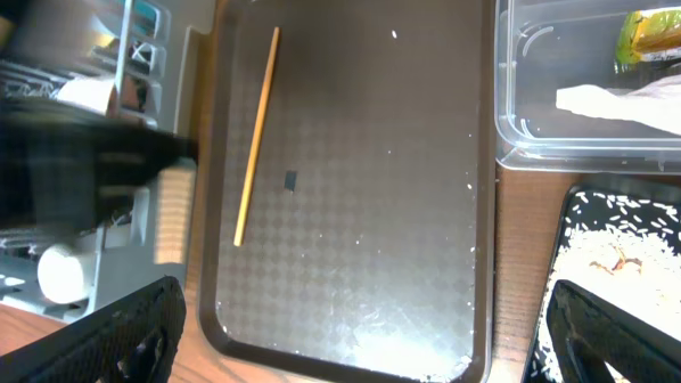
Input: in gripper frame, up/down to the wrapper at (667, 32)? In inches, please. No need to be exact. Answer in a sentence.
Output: Move 2in up.
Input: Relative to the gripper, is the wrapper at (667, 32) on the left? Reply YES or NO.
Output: NO
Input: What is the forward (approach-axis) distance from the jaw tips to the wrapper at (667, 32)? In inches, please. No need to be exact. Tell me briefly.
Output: 8in from the fingertips.
